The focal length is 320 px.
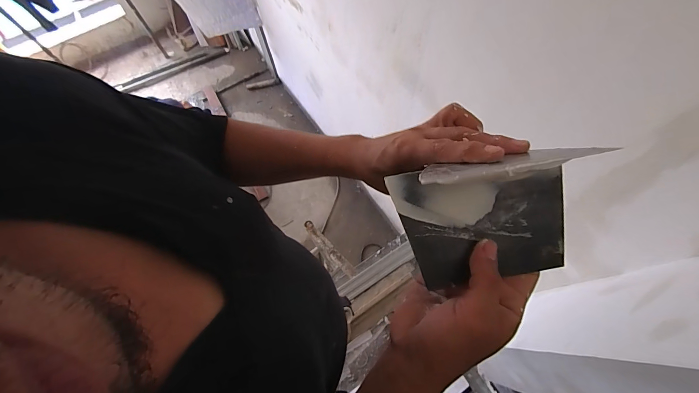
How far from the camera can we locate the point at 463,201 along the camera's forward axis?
0.848 ft

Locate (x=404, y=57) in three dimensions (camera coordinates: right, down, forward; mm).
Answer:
(232, -584, 1333)

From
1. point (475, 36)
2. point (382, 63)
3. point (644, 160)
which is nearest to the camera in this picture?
point (644, 160)

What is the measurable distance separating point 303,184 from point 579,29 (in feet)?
7.31

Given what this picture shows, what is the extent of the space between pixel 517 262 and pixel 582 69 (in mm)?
1064

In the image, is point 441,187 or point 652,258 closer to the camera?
point 441,187

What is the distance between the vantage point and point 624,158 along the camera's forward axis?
28.75 inches

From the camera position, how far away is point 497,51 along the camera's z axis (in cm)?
113.2

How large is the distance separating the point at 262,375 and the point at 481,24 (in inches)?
48.64

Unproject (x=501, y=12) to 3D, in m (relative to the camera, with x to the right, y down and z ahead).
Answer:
(0.507, -0.614, 1.057)

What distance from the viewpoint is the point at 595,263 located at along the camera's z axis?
36.29 inches

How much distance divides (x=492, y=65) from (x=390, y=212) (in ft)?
5.62

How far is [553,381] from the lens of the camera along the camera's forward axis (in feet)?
2.57

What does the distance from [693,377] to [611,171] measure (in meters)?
0.49

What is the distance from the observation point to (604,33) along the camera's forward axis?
0.95 meters

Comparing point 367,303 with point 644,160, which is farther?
point 367,303

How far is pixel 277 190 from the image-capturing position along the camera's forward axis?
9.397ft

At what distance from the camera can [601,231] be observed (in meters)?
0.86

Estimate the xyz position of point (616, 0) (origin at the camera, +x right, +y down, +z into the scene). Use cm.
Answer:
(75.6, -55.4, 89.9)

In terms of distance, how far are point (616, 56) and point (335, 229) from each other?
6.837 ft

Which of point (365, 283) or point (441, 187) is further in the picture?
point (365, 283)

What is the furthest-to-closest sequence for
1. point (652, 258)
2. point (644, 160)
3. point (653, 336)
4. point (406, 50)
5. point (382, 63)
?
point (382, 63) > point (406, 50) > point (652, 258) > point (644, 160) > point (653, 336)

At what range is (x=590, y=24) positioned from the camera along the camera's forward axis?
3.145ft
